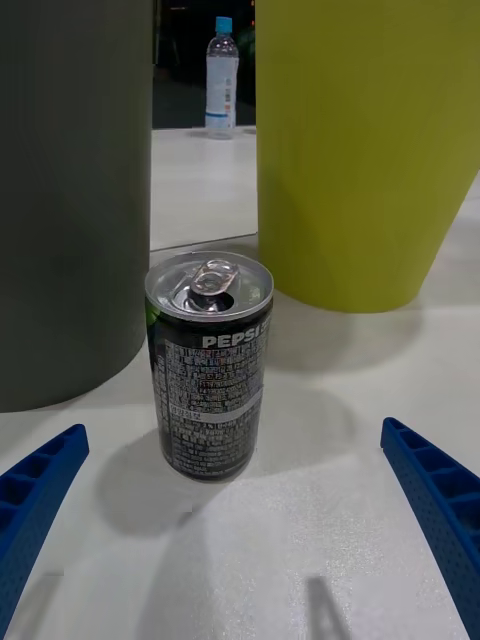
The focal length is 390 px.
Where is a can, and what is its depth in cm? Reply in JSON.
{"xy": [207, 332], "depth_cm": 14.3}
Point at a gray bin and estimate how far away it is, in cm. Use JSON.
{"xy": [75, 103], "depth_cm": 15.7}
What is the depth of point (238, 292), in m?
0.16
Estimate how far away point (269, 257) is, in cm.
34.4
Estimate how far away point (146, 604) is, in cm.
15.4
